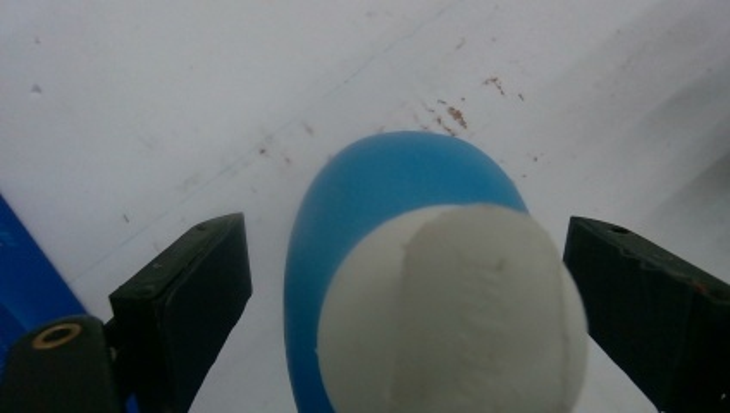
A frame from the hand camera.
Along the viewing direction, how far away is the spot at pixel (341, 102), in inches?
9.4 inches
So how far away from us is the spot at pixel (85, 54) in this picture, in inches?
9.4 inches
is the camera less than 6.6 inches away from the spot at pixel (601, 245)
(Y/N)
Y
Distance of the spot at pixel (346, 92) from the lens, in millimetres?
239 millimetres
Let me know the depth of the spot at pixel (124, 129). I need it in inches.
9.2 inches
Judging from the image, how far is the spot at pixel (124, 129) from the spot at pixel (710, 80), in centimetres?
38.0 centimetres
